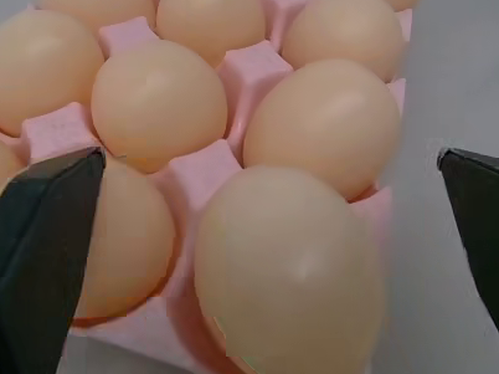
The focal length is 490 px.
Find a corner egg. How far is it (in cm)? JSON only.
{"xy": [288, 280], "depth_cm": 8.2}
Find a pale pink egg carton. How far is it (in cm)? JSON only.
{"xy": [257, 71], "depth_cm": 14.7}
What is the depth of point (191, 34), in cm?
15.1
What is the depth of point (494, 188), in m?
0.083
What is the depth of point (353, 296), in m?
0.085
